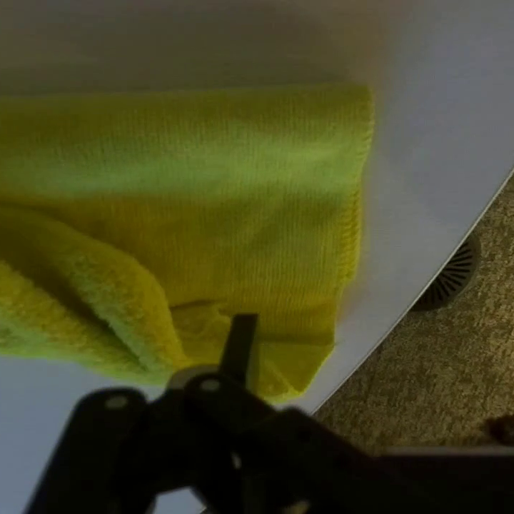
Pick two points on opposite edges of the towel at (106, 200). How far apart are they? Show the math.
True span ~ 10.4 cm
Edge pixels: (106, 94), (106, 374)
Span in the image = 374 - 94 = 280 px
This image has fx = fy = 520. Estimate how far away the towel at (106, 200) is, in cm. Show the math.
Depth = focal length * true span / span in the image = 520 * 10.4 / 280 = 19.3 cm
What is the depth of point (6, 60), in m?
0.172
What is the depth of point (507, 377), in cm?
133.1
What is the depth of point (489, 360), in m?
1.299
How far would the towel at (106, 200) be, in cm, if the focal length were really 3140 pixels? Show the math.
Depth = focal length * true span / span in the image = 3140 * 10.4 / 280 = 116.6 cm
